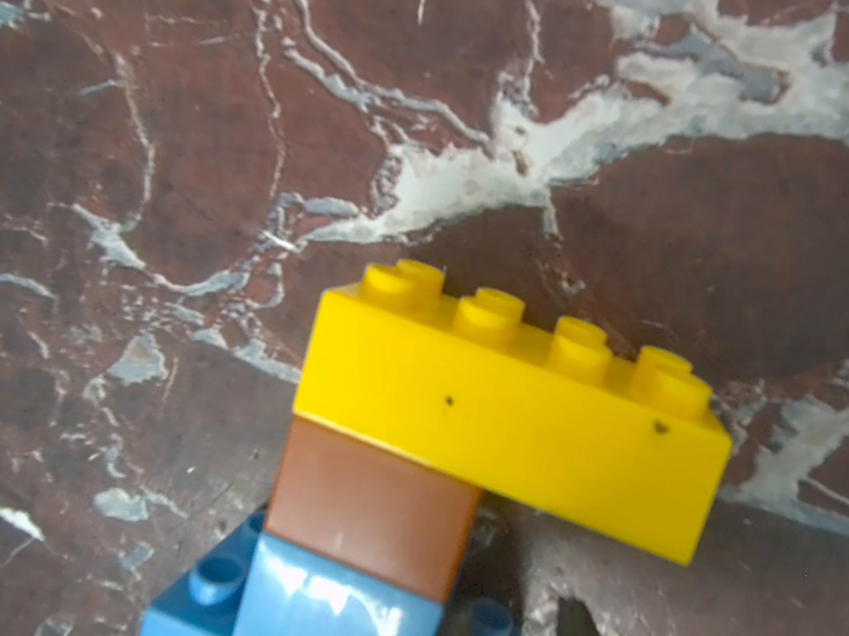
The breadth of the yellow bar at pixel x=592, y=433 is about 2.5 cm.
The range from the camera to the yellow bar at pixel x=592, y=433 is 8.7 cm.
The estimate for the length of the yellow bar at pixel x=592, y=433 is 6.5 cm.
